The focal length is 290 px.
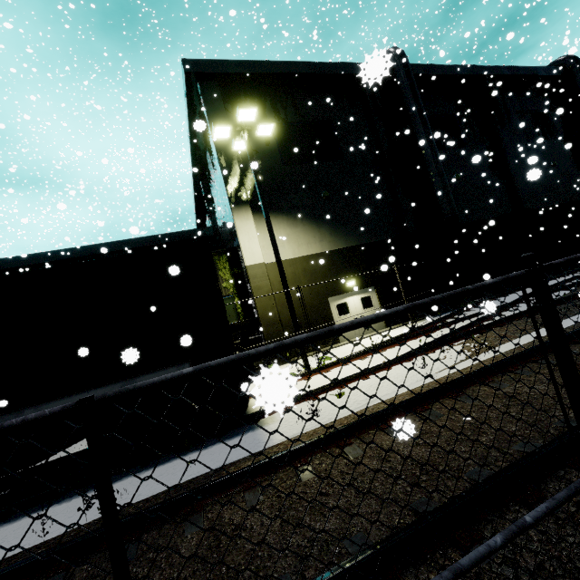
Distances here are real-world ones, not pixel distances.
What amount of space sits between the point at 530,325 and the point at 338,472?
8.14 meters

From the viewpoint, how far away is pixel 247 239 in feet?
47.1

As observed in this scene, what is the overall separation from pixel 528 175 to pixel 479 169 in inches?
784

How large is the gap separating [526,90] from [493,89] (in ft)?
15.7

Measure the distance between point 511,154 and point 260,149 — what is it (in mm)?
18275

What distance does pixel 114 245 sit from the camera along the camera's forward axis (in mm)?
21344

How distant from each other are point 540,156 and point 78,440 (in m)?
31.7

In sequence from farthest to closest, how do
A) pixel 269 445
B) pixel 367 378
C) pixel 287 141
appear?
pixel 287 141, pixel 367 378, pixel 269 445

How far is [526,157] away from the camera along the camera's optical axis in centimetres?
2195

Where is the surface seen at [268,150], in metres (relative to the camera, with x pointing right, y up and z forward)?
(-1.17, 7.67, 15.99)

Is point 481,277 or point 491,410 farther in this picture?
point 481,277

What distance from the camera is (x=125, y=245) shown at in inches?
848

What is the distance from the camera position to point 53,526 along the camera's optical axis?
4281 millimetres

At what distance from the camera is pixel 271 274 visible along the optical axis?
14945 mm

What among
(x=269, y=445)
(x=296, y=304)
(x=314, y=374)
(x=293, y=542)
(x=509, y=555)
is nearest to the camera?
(x=509, y=555)

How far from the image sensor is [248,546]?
285 cm

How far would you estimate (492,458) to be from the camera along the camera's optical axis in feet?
10.4

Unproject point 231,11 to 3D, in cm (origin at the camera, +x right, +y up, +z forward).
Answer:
(-139, 663, 690)

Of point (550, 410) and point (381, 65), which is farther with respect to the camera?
point (550, 410)

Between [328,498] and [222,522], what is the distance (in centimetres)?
124

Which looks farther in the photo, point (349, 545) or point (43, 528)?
point (43, 528)

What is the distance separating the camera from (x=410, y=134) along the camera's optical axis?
19.1m

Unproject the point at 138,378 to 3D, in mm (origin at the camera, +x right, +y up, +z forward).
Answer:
(-2885, -1679, 5512)
